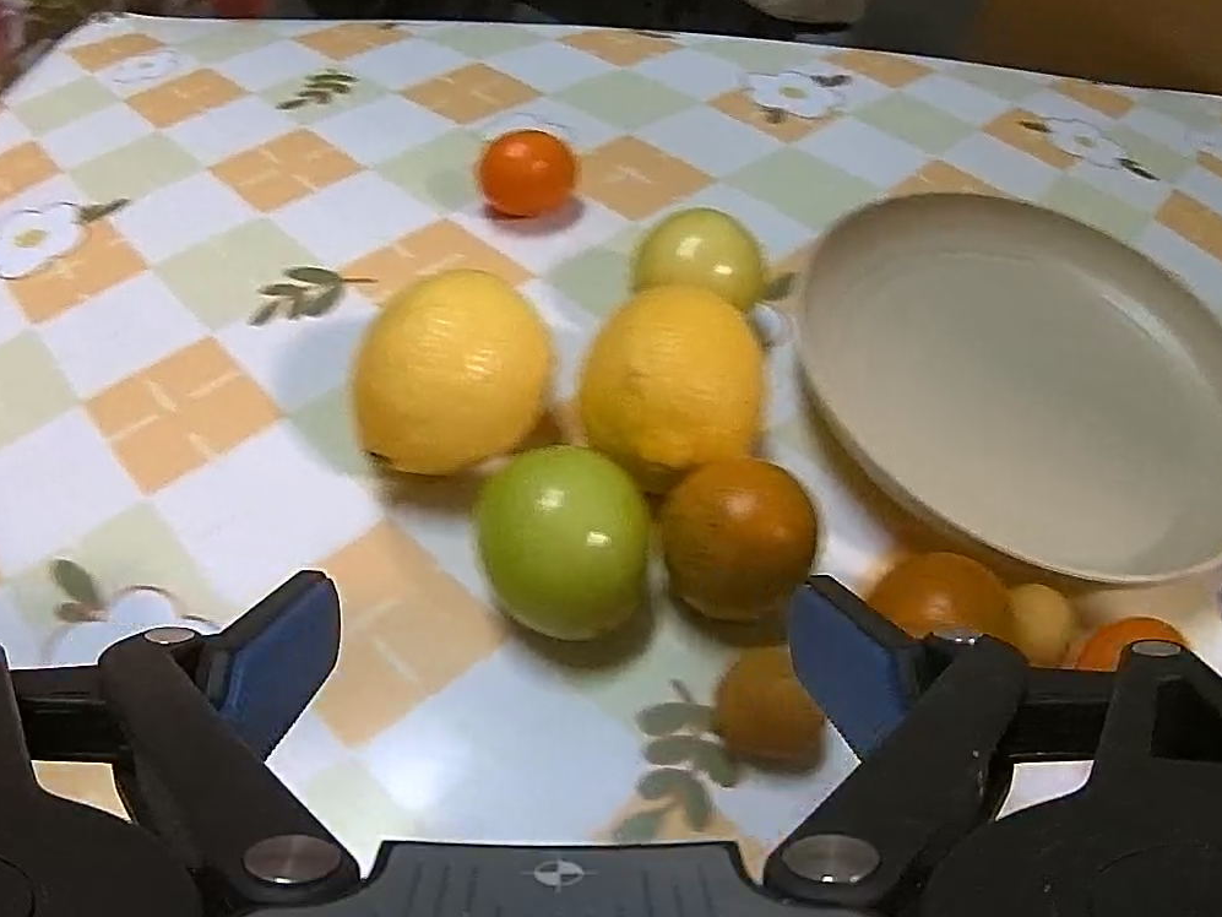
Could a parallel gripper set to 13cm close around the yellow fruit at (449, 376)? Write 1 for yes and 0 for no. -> 1
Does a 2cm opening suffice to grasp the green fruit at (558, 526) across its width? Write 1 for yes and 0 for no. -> 0
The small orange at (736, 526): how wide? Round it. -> Approx. 4cm.
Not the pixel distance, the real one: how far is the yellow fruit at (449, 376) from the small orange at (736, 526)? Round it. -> Approx. 9cm.
